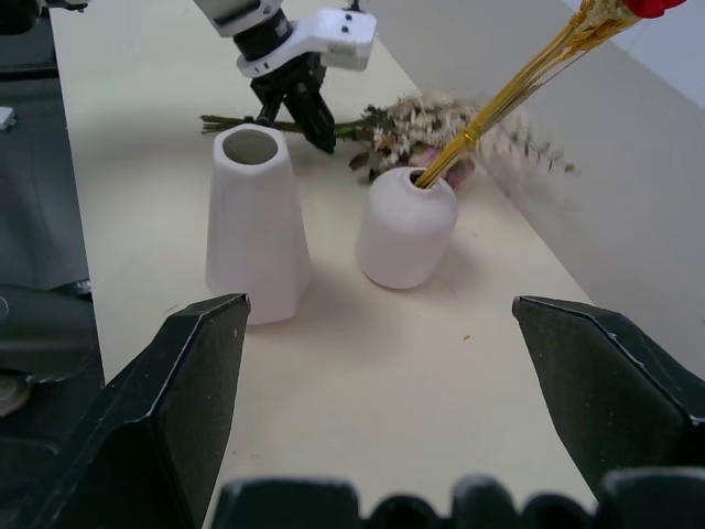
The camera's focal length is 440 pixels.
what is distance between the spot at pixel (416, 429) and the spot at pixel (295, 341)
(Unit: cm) 10.7 cm
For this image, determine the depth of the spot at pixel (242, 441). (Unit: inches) 11.1 in
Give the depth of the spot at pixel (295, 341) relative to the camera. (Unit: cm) 32.8 cm
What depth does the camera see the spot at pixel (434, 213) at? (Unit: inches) 12.2 in
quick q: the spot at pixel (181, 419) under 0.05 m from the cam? no
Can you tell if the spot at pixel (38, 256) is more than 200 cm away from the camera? no
